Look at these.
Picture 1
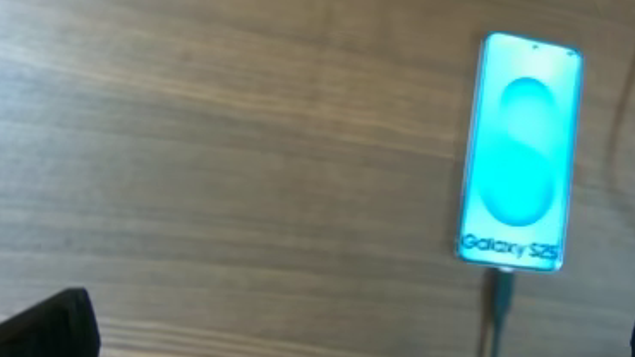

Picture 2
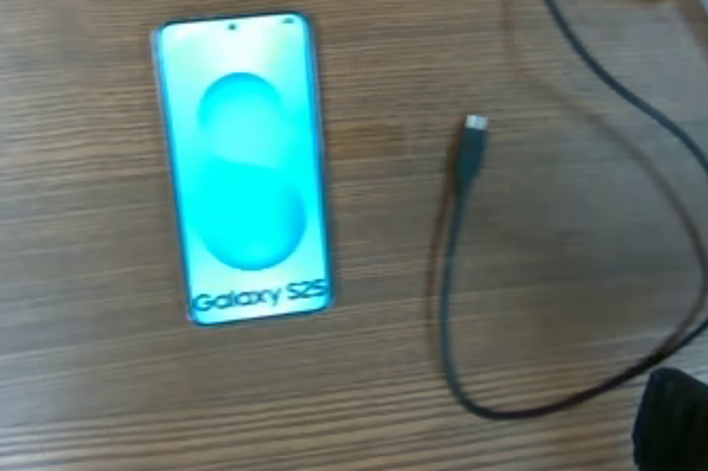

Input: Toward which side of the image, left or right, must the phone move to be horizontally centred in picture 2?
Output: right
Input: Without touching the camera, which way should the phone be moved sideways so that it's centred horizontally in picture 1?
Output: left
